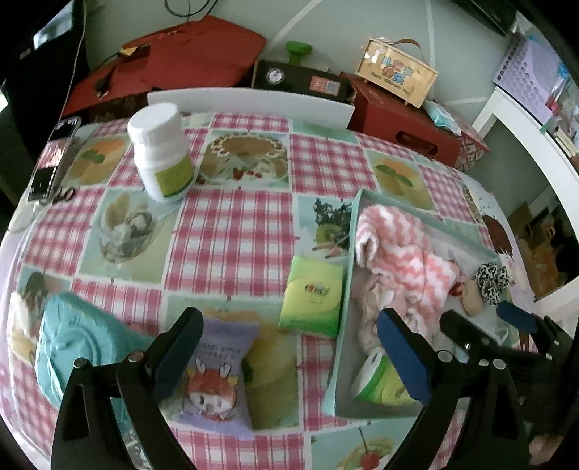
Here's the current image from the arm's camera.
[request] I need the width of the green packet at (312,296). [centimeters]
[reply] 4.6
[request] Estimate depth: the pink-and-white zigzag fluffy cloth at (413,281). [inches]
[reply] 7.7
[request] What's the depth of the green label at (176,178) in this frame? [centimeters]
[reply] 19.4
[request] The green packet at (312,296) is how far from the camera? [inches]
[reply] 6.8
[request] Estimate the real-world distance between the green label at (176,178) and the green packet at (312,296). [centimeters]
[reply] 17.1
